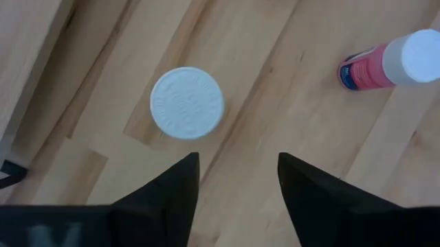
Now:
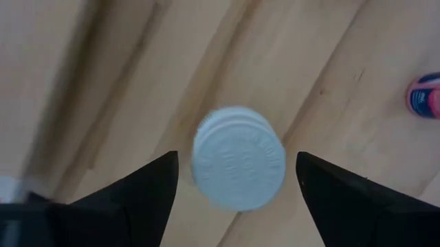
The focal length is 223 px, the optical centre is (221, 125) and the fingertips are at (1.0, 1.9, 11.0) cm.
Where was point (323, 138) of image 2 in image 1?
[274, 109]
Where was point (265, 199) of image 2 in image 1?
[207, 127]
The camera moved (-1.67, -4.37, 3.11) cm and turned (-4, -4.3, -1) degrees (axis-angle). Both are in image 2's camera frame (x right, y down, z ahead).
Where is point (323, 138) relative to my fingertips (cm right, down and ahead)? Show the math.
In image 1: (274, 109)
Lens distortion: small
With the camera's turn undone = (274, 109) rotated by (4, 4.3, 1) degrees = (293, 94)
Disparity in y = 94 - 138 = -44 px
Pixels from centre = 94 - 125 = -31 px
Depth = (focal length × move down - pixels from centre × move ahead) / disparity = (223 × (-4.37) - (-31) × 3.11) / (-44) = (-974.51 - (-96.41)) / (-44) = -878.1 / (-44) = 20.0 cm
Right of the camera = (x - centre x) × depth / focal length = (323 - 221) × 20.0 / 223 = 9.1 cm
Down from the camera = (y - centre y) × depth / focal length = (138 - 125) × 20.0 / 223 = 1.2 cm
Offset = (right, down, depth) - fingertips = (9.1, 1.2, 20.0) - (1.0, 1.9, 11.0) = (8.1, -0.7, 9.0) cm
Between the fingers? no
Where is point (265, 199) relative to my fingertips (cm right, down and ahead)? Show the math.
In image 1: (207, 127)
Lens distortion: small
With the camera's turn undone = (207, 127) rotated by (4, 4.3, 1) degrees = (224, 111)
Disparity in y = 111 - 199 = -88 px
Pixels from centre = 111 - 125 = -14 px
Depth = (focal length × move down - pixels from centre × move ahead) / disparity = (223 × (-4.37) - (-14) × 3.11) / (-88) = (-974.51 - (-43.54)) / (-88) = -930.97 / (-88) = 10.6 cm
Right of the camera = (x - centre x) × depth / focal length = (265 - 221) × 10.6 / 223 = 2.1 cm
Down from the camera = (y - centre y) × depth / focal length = (199 - 125) × 10.6 / 223 = 3.5 cm
Offset = (right, down, depth) - fingertips = (2.1, 3.5, 10.6) - (1.0, 1.9, 11.0) = (1.1, 1.6, -0.4) cm
Between the fingers? maybe
